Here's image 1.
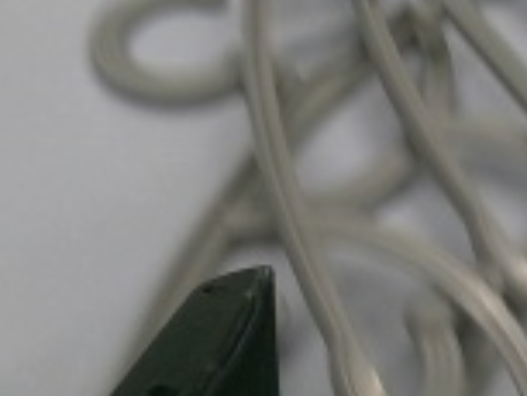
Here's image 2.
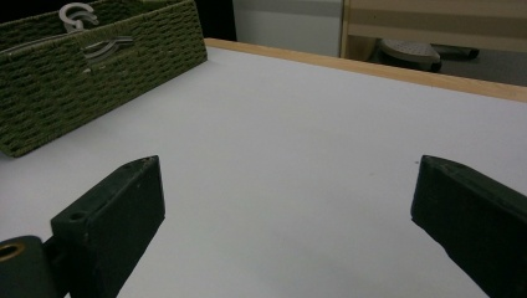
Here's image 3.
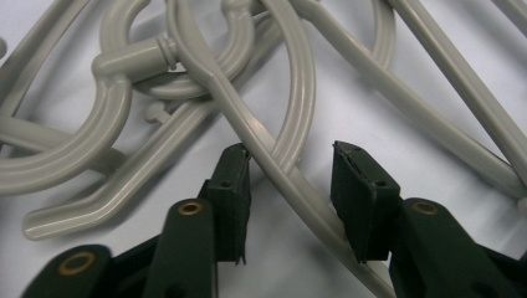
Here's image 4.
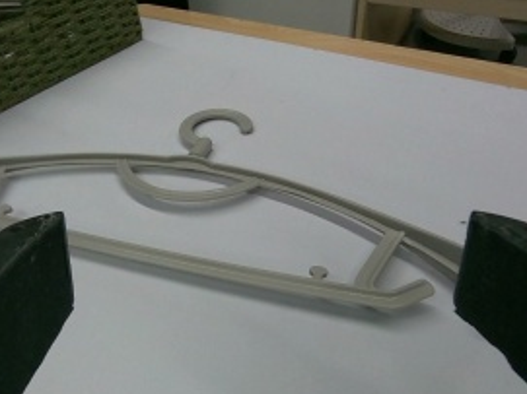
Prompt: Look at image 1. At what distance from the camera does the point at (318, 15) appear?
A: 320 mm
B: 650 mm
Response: A

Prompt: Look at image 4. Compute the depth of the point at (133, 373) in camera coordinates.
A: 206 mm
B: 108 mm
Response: A

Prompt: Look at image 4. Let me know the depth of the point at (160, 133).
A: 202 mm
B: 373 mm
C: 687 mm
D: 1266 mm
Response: B

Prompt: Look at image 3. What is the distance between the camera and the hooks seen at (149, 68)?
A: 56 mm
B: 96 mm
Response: B

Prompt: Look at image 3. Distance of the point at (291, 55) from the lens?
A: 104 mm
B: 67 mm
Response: A

